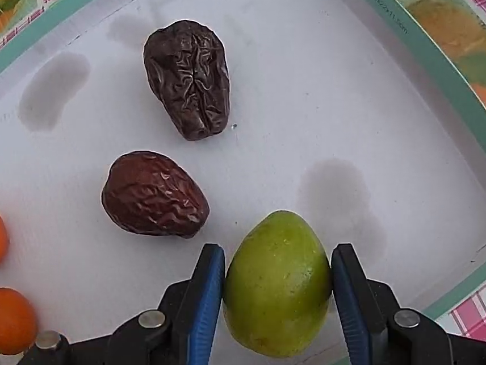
- the dark date at (185, 67) breadth (inches): 1.4
- farther one between the green fruit at (277, 280) and the tray at (356, 129): tray
- the dark date at (185, 67) distance from viewpoint (inches): 5.5
- est. distance the dark date at (185, 67) to the tray at (356, 129) (inches): 3.1
